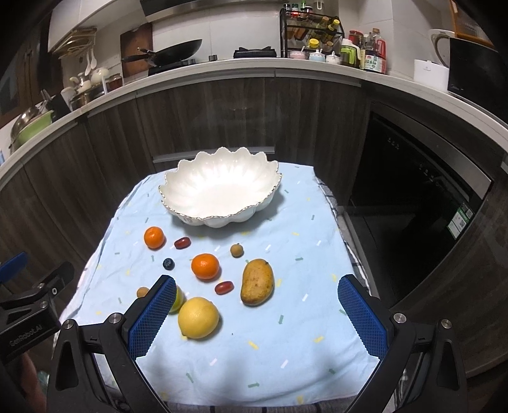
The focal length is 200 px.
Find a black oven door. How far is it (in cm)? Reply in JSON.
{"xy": [412, 191], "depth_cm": 45.3}
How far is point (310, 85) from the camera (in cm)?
60.5
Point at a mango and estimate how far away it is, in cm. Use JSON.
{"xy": [257, 281], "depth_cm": 27.8}
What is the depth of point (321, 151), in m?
0.806
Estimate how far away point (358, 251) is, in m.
0.851
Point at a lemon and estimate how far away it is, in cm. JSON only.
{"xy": [198, 317], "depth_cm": 22.2}
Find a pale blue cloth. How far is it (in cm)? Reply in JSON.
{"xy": [285, 334], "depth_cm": 24.2}
